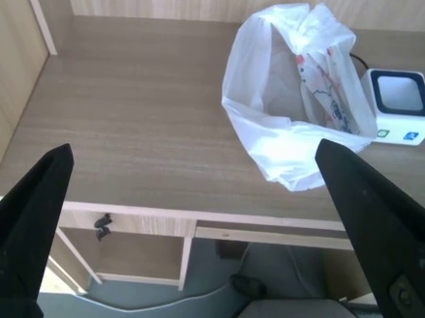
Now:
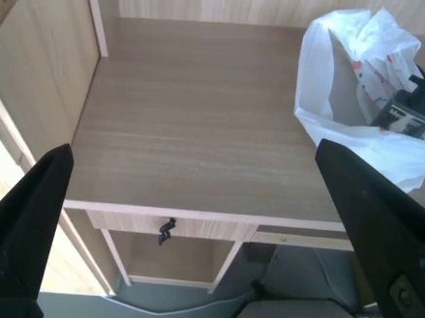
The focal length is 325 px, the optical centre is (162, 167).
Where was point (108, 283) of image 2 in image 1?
[76, 281]
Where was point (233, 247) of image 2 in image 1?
[185, 244]
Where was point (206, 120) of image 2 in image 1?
[147, 116]
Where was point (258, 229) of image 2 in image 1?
[198, 224]
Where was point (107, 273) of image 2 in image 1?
[76, 270]
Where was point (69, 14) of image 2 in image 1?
out of view
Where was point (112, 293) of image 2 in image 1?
[82, 291]
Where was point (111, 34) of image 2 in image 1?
[61, 32]
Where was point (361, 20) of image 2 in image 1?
[301, 14]
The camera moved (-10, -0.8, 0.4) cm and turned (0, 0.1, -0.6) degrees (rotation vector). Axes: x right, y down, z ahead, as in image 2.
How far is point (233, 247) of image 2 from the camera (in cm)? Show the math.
Same point in image 1: (185, 244)
Lens distortion: small
Corrected for the turn = (185, 244) rotated by (0, -0.1, 0.6) degrees = (184, 244)
Parallax in x = 184 − 233 = -49 px
Pixels from centre = 184 − 162 = 22 px
Depth = (focal length × move right − pixels from centre × move ahead) / parallax = (325 × (-10) − 22 × 0.4) / (-49) = (-3250 − 8.8) / (-49) = -3258.8 / (-49) = 66.5 cm
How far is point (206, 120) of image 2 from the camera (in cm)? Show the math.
Same point in image 1: (147, 116)
Lens distortion: small
Corrected for the turn = (147, 116) rotated by (0, -0.1, 0.6) degrees = (147, 116)
Parallax in x = 147 − 206 = -59 px
Pixels from centre = 147 − 162 = -15 px
Depth = (focal length × move right − pixels from centre × move ahead) / parallax = (325 × (-10) − (-15) × 0.4) / (-59) = (-3250 − (-6)) / (-59) = -3244 / (-59) = 55.0 cm
